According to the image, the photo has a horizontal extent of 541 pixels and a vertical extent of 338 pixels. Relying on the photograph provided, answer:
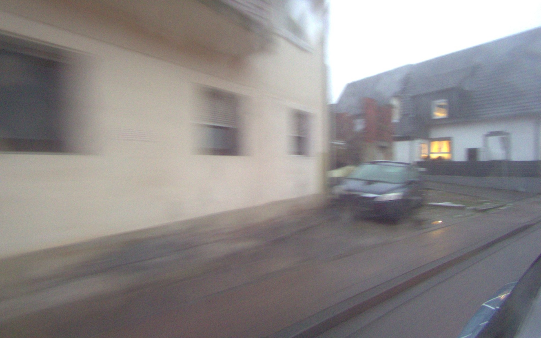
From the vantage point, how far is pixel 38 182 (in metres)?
3.10

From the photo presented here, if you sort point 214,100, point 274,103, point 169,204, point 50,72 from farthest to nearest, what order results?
point 274,103, point 214,100, point 169,204, point 50,72

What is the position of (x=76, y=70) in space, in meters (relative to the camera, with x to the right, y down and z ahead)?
(-2.42, -1.17, 3.55)

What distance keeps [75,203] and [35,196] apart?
1.29 ft

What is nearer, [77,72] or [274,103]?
[77,72]

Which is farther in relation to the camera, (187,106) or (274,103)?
(274,103)

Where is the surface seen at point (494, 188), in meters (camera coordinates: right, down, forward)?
(11.94, 1.15, 14.64)

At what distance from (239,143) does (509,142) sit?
15996 mm

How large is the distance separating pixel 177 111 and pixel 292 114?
3.83 m

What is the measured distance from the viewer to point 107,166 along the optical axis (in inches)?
144

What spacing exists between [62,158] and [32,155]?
0.28m

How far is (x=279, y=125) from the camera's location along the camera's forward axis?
6745 millimetres

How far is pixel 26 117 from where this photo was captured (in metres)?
3.28

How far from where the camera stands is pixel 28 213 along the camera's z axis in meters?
2.99

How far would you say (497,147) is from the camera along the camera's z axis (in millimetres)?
16618

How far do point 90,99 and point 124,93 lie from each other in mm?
437

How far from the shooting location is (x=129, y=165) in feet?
12.8

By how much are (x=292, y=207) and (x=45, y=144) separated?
5122 mm

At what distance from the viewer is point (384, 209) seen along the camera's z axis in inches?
259

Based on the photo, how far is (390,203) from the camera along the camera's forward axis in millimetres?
6628

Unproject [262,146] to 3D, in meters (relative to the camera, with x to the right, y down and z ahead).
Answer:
(-0.11, -0.41, 6.23)

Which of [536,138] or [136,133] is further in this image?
[536,138]

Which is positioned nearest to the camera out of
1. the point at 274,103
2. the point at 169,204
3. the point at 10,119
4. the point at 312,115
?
the point at 10,119
